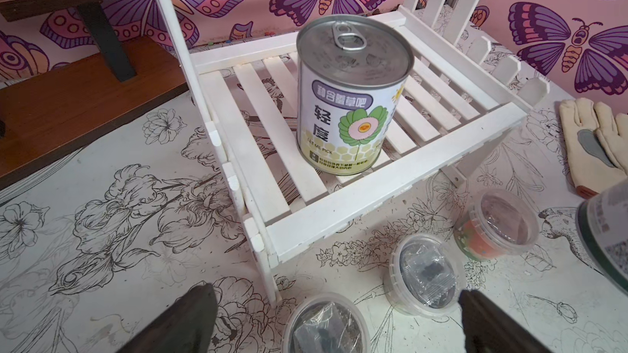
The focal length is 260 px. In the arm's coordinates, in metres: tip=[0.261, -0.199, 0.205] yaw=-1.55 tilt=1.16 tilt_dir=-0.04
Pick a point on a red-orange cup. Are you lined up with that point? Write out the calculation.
Red-orange cup: at (497, 225)
Going straight down, the gripper lands at: (316, 343)
Error right in the picture: about 0.190 m
Error up in the picture: about 0.099 m
Picture right, in the arm's axes = (cos(yaw), sin(yaw)) = (cos(-1.55), sin(-1.55)) = (0.021, -1.000)
Picture up, in the arm's axes = (-sin(yaw), cos(yaw)) = (1.000, 0.021)
Move = error right * picture right + error up * picture up = 0.190 * (0.021, -1.000) + 0.099 * (1.000, 0.021) = (0.103, -0.188) m
New position = tip + move = (0.261, -0.199) + (0.103, -0.188) = (0.364, -0.387) m
Length of the move = sqrt(0.103^2 + (-0.188)^2) = 0.214 m
Lined up (within 0.02 m)? 0.214 >= 0.02, so no
